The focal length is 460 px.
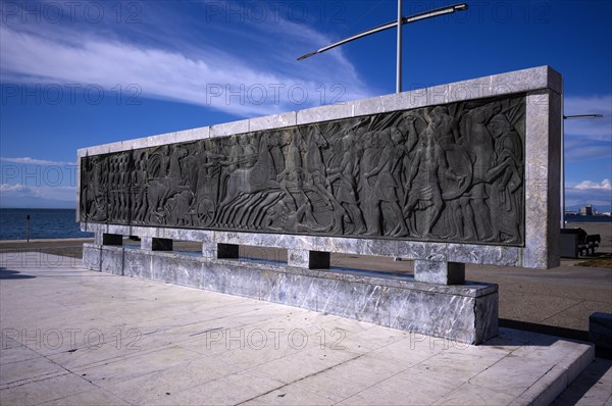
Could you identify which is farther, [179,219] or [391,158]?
[179,219]

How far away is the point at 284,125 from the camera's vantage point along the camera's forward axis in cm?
828

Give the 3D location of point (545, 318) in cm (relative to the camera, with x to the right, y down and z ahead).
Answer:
(409, 198, 781)

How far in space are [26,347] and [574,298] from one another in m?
10.1

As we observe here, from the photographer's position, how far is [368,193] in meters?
7.05

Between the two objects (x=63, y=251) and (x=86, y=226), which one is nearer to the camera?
(x=86, y=226)

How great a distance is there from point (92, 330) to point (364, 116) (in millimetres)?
5066

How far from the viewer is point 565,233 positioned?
61.8 feet

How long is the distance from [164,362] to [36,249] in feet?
59.5

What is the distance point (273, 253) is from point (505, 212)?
13781mm

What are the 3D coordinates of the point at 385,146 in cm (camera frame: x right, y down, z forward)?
(119, -85, 686)

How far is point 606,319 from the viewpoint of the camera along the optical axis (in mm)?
6074

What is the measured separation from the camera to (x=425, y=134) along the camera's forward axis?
6.43 metres

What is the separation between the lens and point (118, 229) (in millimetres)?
12320

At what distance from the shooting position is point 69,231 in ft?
199

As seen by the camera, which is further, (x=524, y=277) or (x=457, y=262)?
(x=524, y=277)

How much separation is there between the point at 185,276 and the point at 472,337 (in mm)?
6403

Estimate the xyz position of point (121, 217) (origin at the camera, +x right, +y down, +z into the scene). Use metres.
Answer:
(-4.98, 0.40, 12.37)

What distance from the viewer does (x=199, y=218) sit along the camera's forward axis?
10.0 meters

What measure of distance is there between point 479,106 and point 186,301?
5.93 meters

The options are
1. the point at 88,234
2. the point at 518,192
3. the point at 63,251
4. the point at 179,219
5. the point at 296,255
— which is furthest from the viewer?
the point at 88,234

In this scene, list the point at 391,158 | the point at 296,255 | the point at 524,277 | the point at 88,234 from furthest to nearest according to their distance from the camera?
the point at 88,234 > the point at 524,277 > the point at 296,255 > the point at 391,158

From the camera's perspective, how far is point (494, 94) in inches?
230
